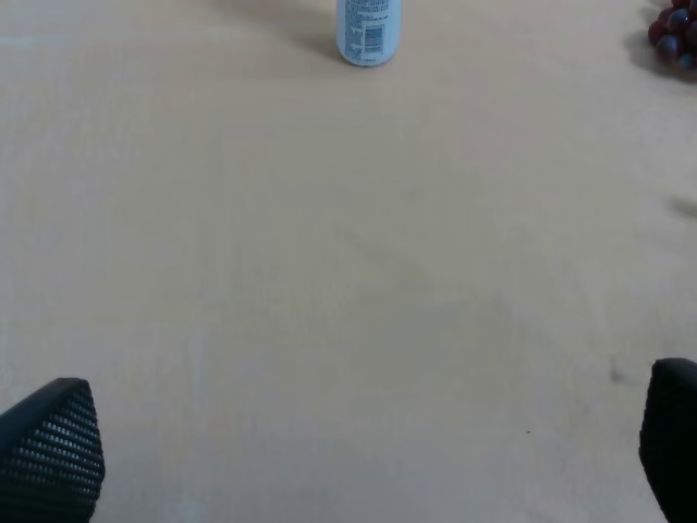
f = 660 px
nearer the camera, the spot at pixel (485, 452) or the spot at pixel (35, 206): the spot at pixel (485, 452)
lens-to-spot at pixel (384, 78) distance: 50.8cm
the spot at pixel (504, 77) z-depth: 51.3cm
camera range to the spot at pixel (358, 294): 40.6cm
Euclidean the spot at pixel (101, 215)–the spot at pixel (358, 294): 17.6cm
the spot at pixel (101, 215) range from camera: 43.4cm
